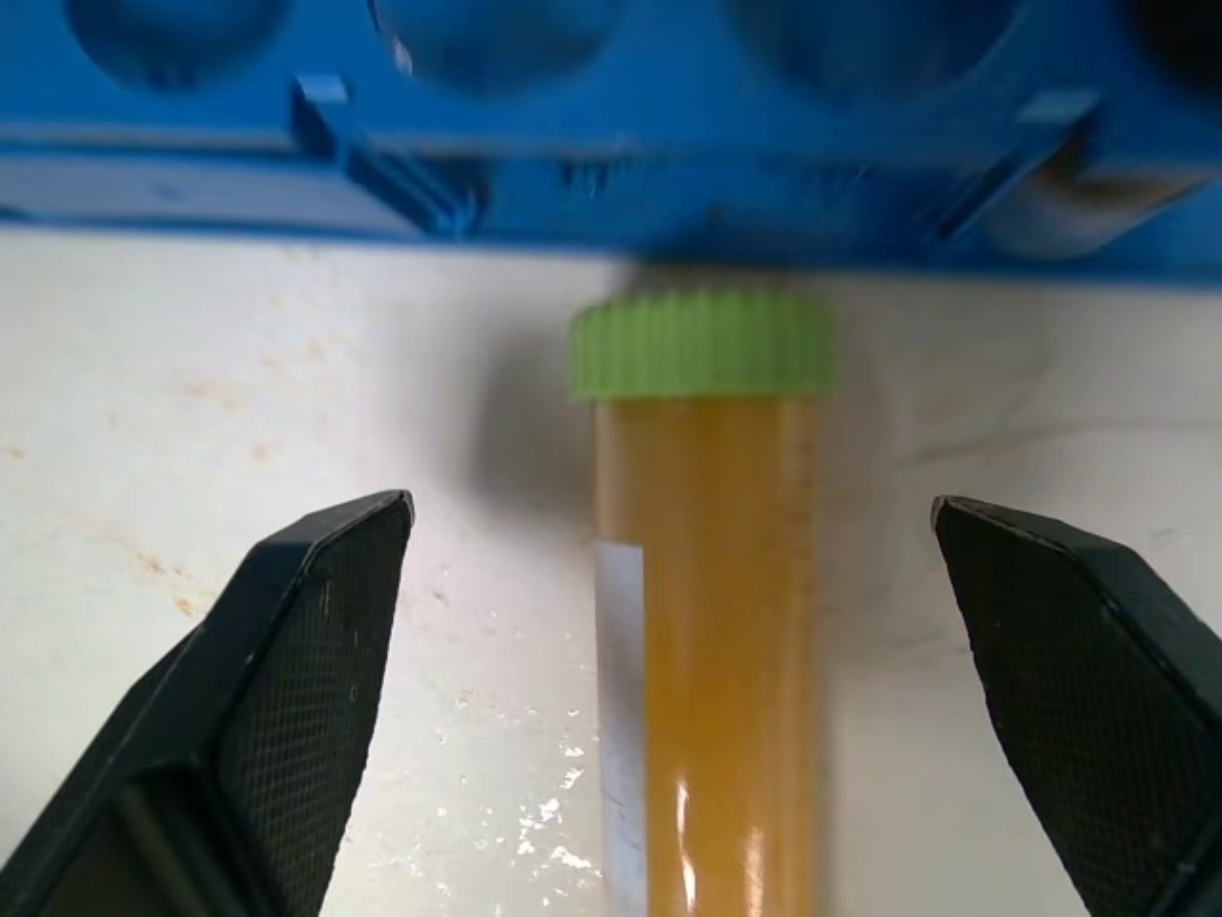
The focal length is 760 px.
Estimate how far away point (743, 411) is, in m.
0.097
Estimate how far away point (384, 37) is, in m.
0.074
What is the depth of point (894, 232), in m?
0.103
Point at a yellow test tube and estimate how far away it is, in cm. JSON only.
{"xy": [701, 383], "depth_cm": 9.4}
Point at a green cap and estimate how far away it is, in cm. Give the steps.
Position in the image: (694, 342)
Edge pixels: (569, 346), (831, 341)
Apparent size = √((831 − 569)² + (346 − 341)²) = 262 px
True size ≈ 3.5 cm
Distance from the camera = focal length × true size ÷ apparent size = 760 × 3.5 ÷ 262 = 10.2 cm
